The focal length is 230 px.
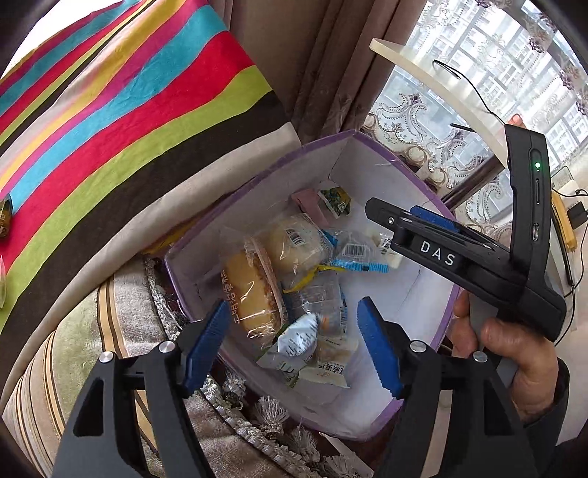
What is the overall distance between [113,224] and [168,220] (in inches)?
1.93

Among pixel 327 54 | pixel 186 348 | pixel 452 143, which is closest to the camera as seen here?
pixel 186 348

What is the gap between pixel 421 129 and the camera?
2.637 feet

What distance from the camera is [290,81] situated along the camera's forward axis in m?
0.721

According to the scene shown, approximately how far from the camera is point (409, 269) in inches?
13.62

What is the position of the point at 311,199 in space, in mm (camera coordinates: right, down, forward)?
(25, -67, 331)

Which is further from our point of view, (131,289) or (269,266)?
(269,266)

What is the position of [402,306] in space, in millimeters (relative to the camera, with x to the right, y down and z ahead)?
(167, 96, 312)

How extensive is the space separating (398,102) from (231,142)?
3.099ft

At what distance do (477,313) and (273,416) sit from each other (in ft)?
0.517

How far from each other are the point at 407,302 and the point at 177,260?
0.320 metres

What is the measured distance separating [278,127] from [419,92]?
887 millimetres

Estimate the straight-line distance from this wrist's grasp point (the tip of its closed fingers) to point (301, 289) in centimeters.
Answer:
13.3

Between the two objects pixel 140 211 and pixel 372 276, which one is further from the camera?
pixel 372 276

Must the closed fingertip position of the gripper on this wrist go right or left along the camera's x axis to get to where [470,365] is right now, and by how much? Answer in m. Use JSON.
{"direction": "right", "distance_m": 0.069}

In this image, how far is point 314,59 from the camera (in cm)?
61.2

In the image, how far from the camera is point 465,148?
691 mm

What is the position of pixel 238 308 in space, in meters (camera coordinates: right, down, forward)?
(-0.057, 0.065, 0.218)

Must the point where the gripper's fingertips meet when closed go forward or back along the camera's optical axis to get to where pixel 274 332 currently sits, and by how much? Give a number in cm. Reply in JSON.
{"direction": "forward", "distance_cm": 7.9}

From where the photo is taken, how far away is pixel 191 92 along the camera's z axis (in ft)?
0.663

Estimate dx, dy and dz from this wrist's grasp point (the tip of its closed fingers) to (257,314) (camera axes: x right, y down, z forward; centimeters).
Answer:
(-3.7, 3.5, 8.4)

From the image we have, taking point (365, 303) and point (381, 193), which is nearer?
point (365, 303)

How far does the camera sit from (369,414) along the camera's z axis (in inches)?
6.53

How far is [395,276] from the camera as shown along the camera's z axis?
1.091 ft

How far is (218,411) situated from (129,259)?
0.417ft

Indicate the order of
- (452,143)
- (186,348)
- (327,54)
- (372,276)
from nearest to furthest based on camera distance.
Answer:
(186,348) → (372,276) → (327,54) → (452,143)

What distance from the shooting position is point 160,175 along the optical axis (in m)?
0.162
